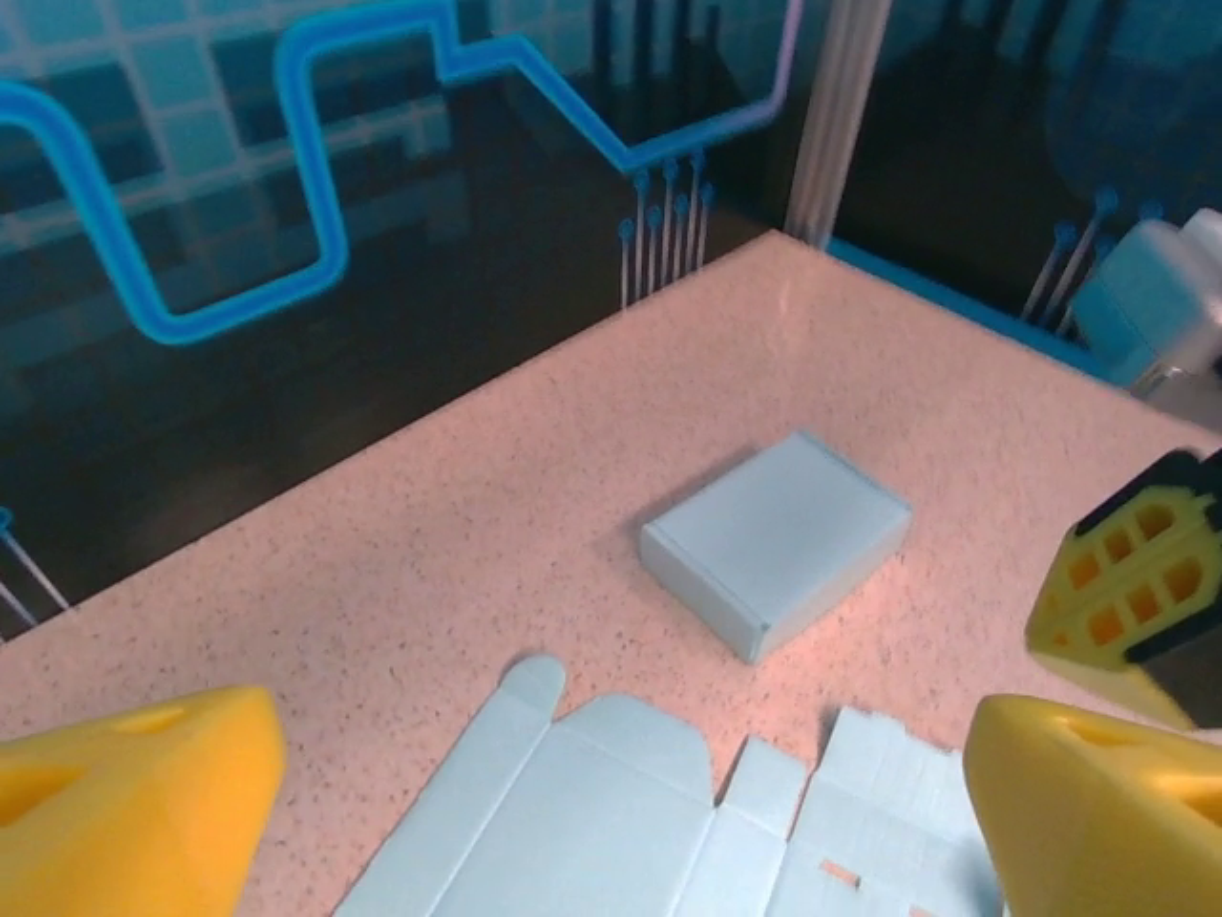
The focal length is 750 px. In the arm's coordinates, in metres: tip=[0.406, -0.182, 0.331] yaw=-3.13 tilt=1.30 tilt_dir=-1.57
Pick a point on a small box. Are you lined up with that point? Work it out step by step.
Small box: at (791, 530)
Spot straight below the gripper: below the image
Offset right in the image ≈ 0.117 m
Offset up in the image ≈ 0.278 m
Image right, in the arm's axes = (cos(yaw), sin(yaw)) = (cos(-3.13), sin(-3.13)) = (-1.000, -0.012)
Image up, in the arm's axes = (-sin(yaw), cos(yaw)) = (0.012, -1.000)
Move = offset right * image right + offset up * image up = 0.117 * (-1.000, -0.012) + 0.278 * (0.012, -1.000) = (-0.114, -0.279) m
Target = tip + move = (0.406, -0.182) + (-0.114, -0.279) = (0.292, -0.461) m
Length of the move = sqrt((-0.114)^2 + (-0.279)^2) = 0.301 m
Lined up (within 0.02 m)? 0.301 >= 0.02, so no
